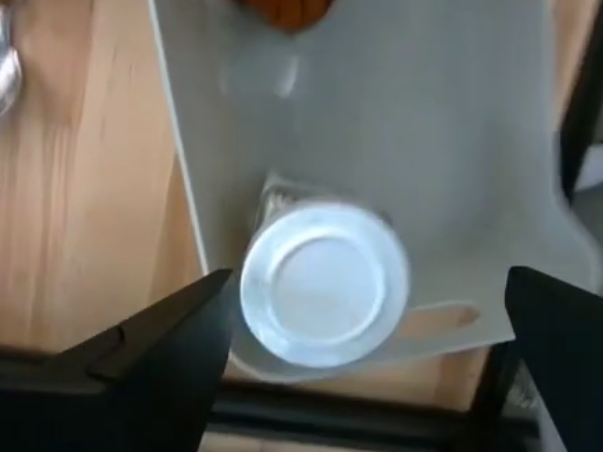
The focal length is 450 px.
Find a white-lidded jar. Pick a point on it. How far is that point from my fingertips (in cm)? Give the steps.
Where the fingertips would meet: at (373, 285), depth ≈ 11.0 cm
White-lidded jar: at (324, 284), depth ≈ 10.3 cm
Ahead = object depth - fingertip depth = 10.3 - 11.0 = -0.7 cm
Right of the fingertips ≈ -1.2 cm
Down from the fingertips ≈ -0.1 cm
Distance = sqrt(ahead^2 + right^2 + down^2) = sqrt((-0.7)^2 + (-1.2)^2 + (-0.1)^2) = 1.4 cm
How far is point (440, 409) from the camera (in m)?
0.258
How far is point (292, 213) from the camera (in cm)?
10.2
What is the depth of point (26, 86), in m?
0.197
